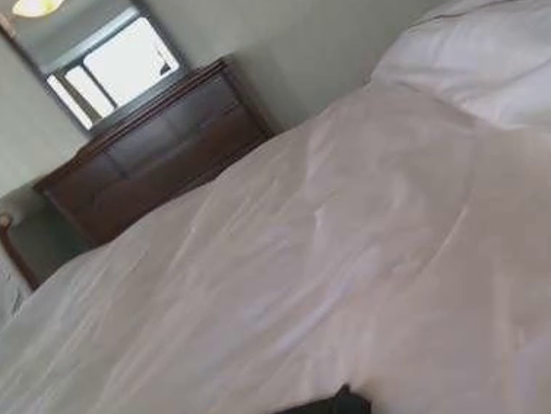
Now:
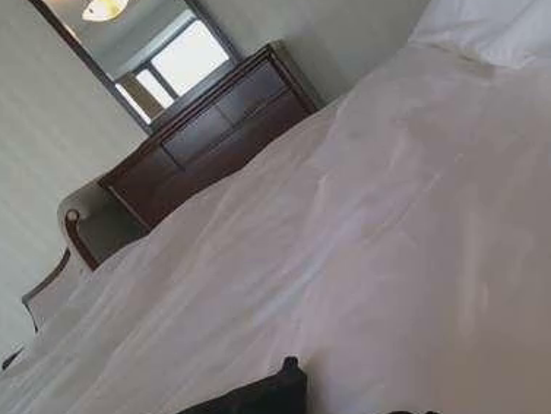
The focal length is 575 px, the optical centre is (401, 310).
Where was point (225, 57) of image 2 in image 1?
[174, 65]
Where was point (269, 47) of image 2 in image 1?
[222, 61]
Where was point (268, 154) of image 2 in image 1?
[237, 175]
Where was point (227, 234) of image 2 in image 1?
[217, 258]
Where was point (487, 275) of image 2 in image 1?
[523, 322]
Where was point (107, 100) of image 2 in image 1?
[41, 98]
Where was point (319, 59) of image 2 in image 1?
[270, 75]
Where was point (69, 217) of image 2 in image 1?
[0, 221]
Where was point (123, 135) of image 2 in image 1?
[59, 136]
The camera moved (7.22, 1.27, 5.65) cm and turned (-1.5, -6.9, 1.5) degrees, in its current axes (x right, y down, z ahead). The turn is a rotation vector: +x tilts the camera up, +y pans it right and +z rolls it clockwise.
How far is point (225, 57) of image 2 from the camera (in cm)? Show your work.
Match in image 1: (174, 65)
Lens distortion: small
Without the rotation = (174, 65) rotated by (1.5, 6.9, -1.5) degrees = (242, 62)
Parallax in x = 242 - 225 = 17 px
Pixels from centre = 242 - 401 = -159 px
Depth = (focal length · move right - pixels from centre · move ahead) / parallax = (575 · 7.22 - (-159) · 5.65) / 17 = (4151.5 - (-898.35)) / 17 = 5049.85 / 17 = 297.1 cm
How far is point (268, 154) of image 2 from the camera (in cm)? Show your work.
Match in image 1: (237, 175)
Lens distortion: small
Without the rotation = (237, 175) rotated by (1.5, 6.9, -1.5) degrees = (305, 166)
Parallax in x = 305 - 268 = 37 px
Pixels from centre = 305 - 401 = -96 px
Depth = (focal length · move right - pixels from centre · move ahead) / parallax = (575 · 7.22 - (-96) · 5.65) / 37 = (4151.5 - (-542.4)) / 37 = 4693.9 / 37 = 126.9 cm
